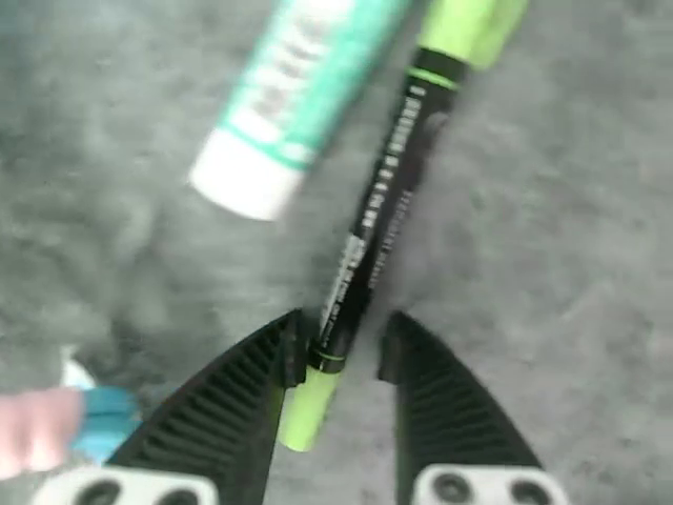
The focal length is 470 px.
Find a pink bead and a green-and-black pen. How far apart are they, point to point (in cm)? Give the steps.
Pink bead: at (38, 420), depth ≈ 8.6 cm
Green-and-black pen: at (466, 32), depth ≈ 9.1 cm
Difference across the image ≈ 10.7 cm
Depth difference = 9.1 − 8.6 = 0.5 cm
Distance = √(difference across the image² + depth difference²) = √(10.7² + 0.5²) = 10.7 cm
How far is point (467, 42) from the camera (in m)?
0.092
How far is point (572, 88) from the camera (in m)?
0.105
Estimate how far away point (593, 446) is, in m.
0.132
